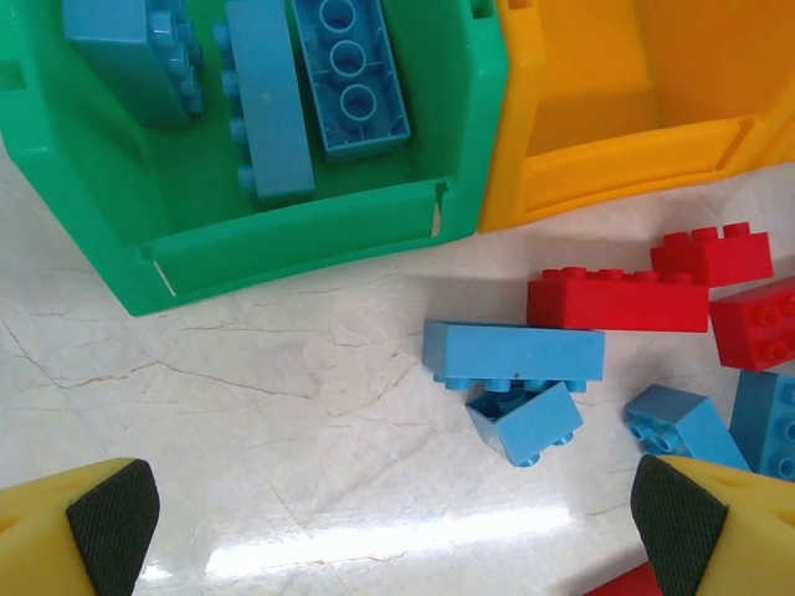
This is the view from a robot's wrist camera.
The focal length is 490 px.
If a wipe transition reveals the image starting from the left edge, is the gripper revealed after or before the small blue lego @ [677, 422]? before
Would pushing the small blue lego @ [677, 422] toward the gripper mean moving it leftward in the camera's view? yes
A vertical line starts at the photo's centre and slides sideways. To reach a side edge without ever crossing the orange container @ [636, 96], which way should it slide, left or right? left
